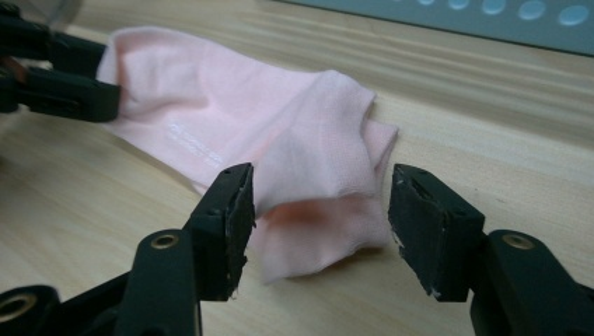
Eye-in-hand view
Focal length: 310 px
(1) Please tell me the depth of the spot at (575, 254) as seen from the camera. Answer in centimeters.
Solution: 11.7 centimeters
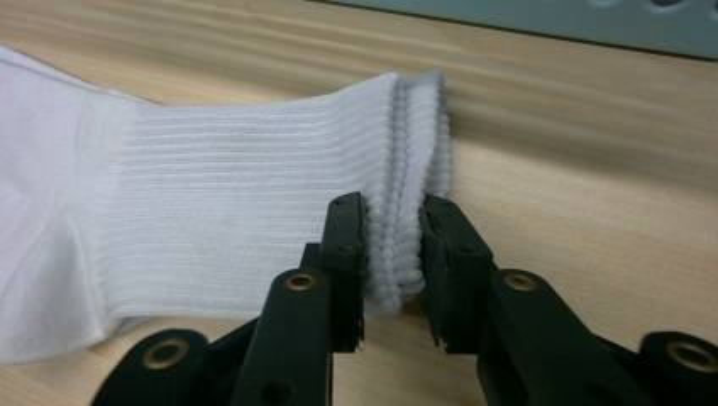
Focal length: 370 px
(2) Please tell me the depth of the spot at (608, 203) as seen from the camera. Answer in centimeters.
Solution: 10.8 centimeters
